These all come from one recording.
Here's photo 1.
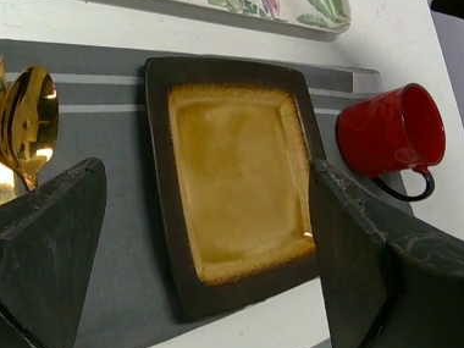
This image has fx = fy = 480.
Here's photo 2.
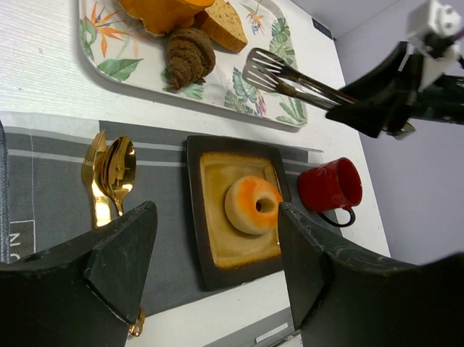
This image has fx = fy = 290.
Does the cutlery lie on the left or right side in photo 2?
Left
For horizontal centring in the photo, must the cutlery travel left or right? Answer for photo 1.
Right
